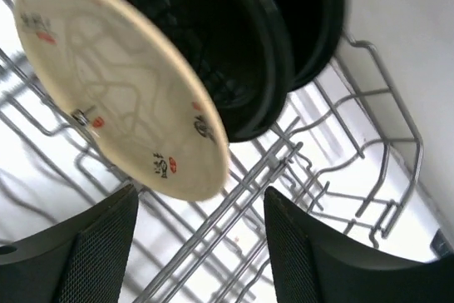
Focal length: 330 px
Which side of the image would the dish rack at (198,292) move toward on its way to the cream spotted plate at (106,64), the left or the right?
left

Depth check: is the dish rack at (198,292) closer to or farther from the camera than the cream spotted plate at (106,64) is? Answer closer or farther.
farther

